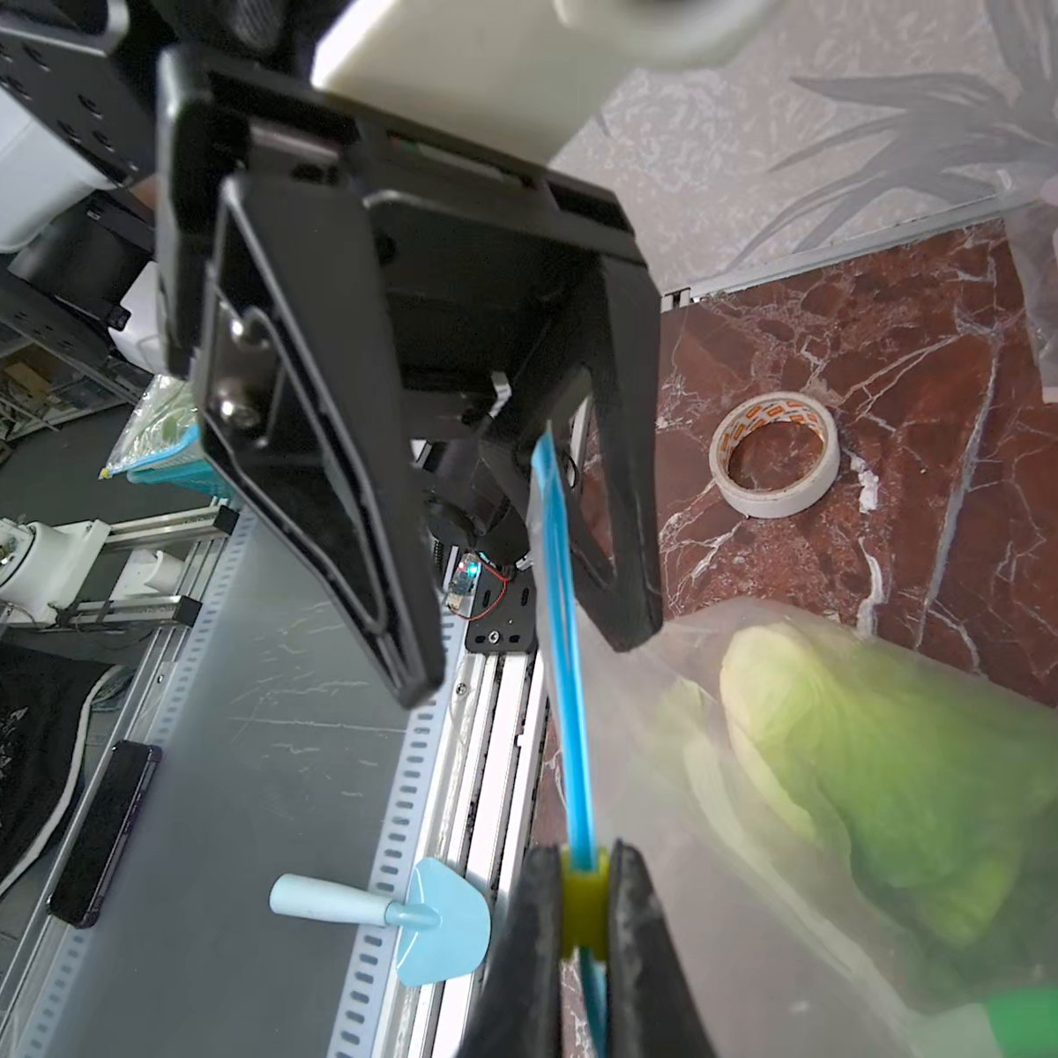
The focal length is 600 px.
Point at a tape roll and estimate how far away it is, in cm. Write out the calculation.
Pixel: (765, 409)
Edges: (762, 395), (785, 515)
Size in the image = sqrt((785 - 762)^2 + (515 - 395)^2) = 122 px
Actual size: about 9.7 cm
Distance from the camera = focal length * actual size / size in the image = 600 * 9.7 / 122 = 47.7 cm
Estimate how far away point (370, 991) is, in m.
0.427
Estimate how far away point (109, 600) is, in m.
0.808
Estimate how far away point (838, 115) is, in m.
0.507
